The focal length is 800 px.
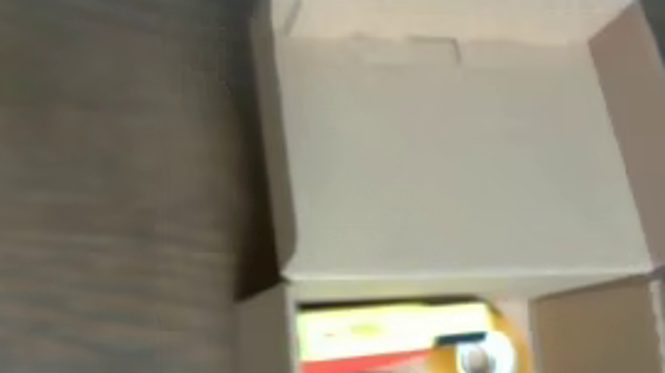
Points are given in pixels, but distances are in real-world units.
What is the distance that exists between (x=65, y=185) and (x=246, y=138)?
0.11 m

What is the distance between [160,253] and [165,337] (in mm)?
47

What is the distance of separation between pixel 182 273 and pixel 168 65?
126 millimetres

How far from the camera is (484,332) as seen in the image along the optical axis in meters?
0.47

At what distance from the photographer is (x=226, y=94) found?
0.48 m

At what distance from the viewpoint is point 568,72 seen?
46.5cm

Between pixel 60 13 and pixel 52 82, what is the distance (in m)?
0.04

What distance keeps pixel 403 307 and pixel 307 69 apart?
0.457 feet

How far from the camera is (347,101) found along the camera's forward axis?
0.41m

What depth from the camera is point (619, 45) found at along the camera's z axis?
1.518ft

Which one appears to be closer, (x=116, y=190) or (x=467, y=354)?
(x=116, y=190)

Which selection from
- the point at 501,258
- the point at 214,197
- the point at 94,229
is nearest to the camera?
the point at 501,258

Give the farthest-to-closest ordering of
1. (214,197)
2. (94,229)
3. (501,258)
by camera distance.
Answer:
(214,197) > (94,229) > (501,258)

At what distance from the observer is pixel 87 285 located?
0.42 m

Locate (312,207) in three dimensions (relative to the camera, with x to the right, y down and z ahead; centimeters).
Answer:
(-1.1, 1.0, 38.1)

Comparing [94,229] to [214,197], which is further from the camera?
[214,197]

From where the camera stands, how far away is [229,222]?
464 millimetres

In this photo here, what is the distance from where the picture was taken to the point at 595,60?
1.547ft

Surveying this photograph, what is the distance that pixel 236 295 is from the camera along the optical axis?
454 millimetres

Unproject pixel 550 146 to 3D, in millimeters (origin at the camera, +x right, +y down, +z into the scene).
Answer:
(108, -20, 442)

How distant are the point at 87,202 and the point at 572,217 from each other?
0.25 m

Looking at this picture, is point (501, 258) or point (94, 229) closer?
point (501, 258)

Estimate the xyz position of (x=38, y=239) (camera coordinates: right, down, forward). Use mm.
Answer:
(-162, 29, 419)
